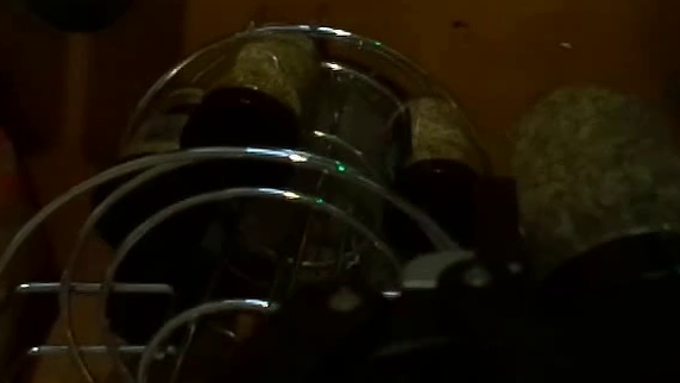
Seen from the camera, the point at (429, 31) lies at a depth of 0.430 m.
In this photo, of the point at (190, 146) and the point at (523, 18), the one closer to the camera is the point at (190, 146).
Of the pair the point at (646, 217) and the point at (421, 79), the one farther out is the point at (421, 79).
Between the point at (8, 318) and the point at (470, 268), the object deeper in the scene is the point at (8, 318).
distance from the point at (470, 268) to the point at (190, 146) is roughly 0.251 m
